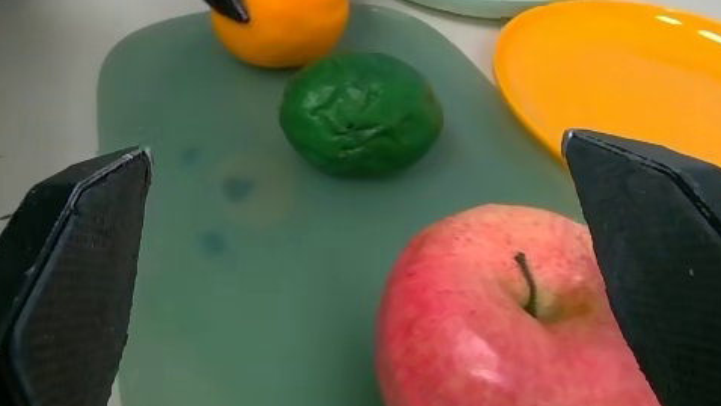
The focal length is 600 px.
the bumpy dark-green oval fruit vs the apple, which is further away The bumpy dark-green oval fruit
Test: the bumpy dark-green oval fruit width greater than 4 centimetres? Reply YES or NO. YES
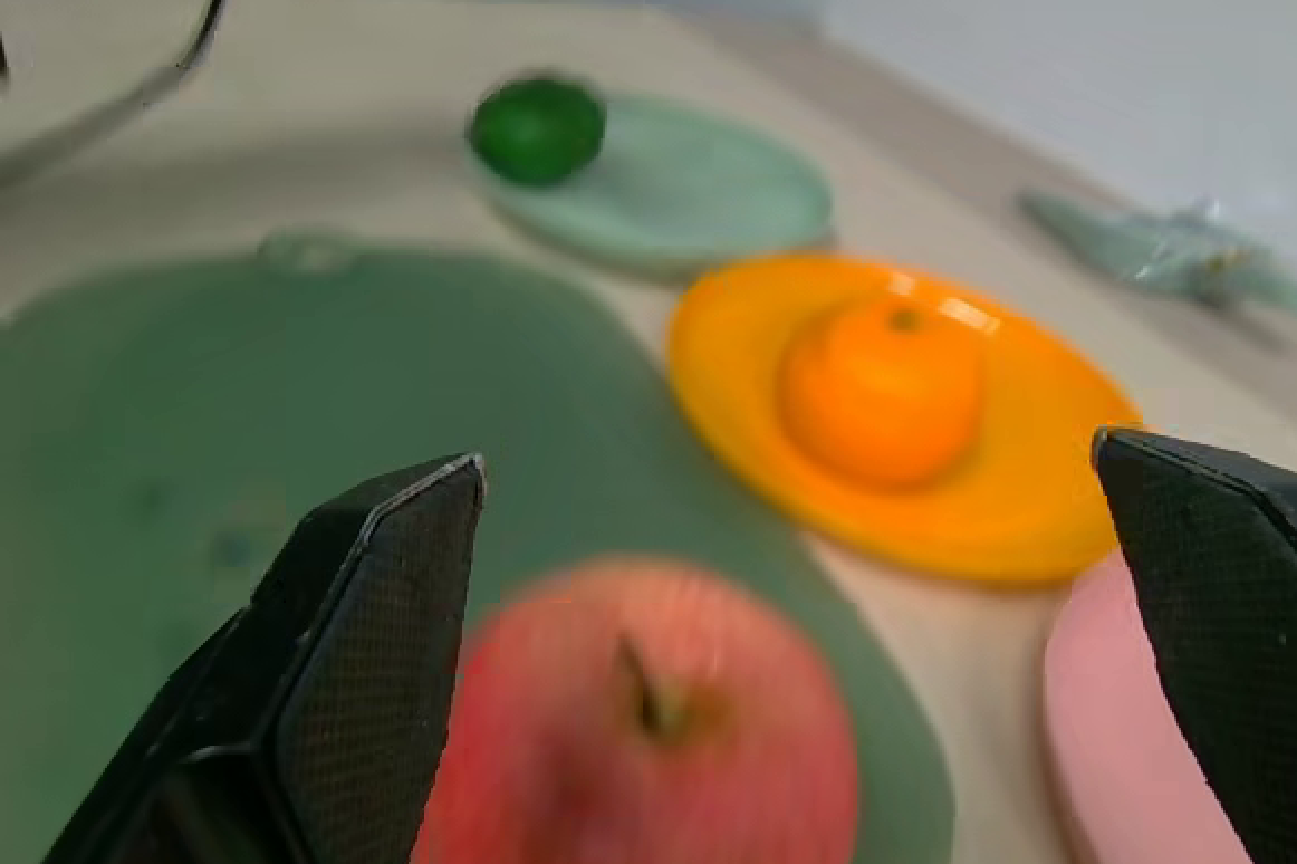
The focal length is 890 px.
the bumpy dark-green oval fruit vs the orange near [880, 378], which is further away The bumpy dark-green oval fruit
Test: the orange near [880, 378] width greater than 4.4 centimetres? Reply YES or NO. YES
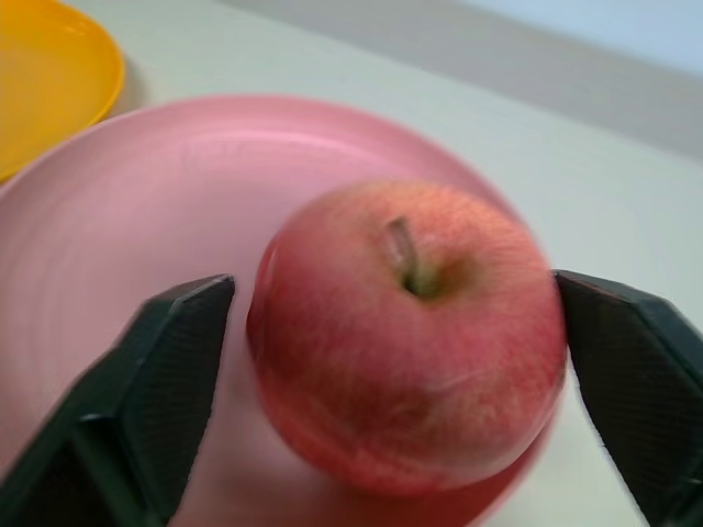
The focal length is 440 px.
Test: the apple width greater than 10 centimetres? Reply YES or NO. NO
